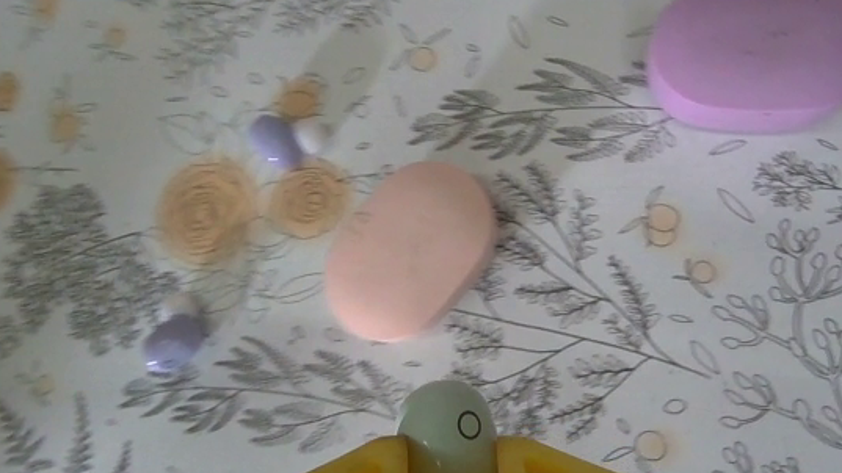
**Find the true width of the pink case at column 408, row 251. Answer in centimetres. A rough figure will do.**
4

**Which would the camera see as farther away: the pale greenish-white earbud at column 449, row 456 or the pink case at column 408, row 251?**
pink case

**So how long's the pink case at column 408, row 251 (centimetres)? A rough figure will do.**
6

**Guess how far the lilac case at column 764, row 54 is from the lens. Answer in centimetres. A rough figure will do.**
17

